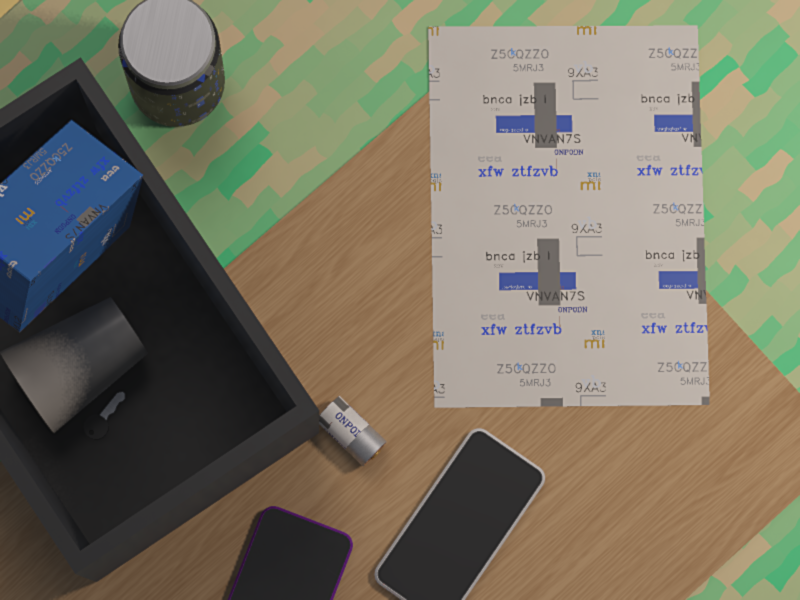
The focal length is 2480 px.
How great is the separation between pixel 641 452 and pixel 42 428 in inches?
17.84

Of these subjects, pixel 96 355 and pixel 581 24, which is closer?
pixel 96 355

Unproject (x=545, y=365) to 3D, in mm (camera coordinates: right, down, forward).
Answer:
(111, 50, 1891)

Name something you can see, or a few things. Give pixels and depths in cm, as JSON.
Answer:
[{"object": "box", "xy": [59, 219], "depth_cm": 169.3}]

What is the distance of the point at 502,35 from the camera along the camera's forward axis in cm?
192.7

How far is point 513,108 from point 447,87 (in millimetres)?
54

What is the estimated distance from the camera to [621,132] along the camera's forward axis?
1919 mm

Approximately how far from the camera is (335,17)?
6.322 ft

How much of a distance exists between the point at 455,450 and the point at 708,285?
0.766 feet

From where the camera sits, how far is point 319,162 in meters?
1.910

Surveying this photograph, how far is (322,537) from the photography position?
6.095 feet

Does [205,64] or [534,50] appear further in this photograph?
[534,50]

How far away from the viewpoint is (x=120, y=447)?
1.868m

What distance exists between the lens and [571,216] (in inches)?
75.13

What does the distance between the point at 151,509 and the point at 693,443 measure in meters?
0.438

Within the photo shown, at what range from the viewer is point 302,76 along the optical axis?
191.9 centimetres

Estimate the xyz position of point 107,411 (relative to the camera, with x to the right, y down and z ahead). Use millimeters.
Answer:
(-220, 84, 1868)
